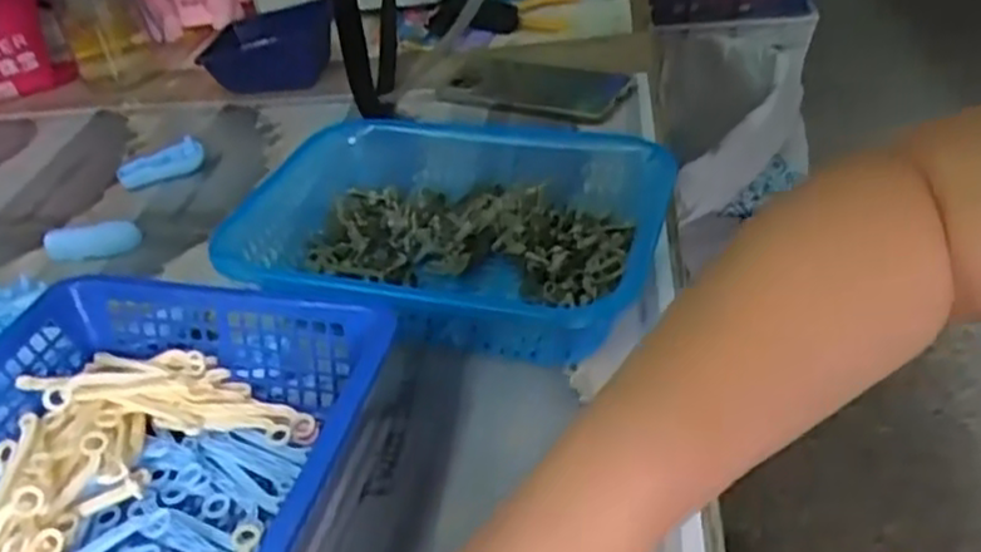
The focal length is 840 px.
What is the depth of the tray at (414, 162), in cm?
53.0
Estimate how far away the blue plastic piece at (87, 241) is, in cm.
61.5
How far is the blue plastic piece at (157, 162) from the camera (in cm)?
69.0
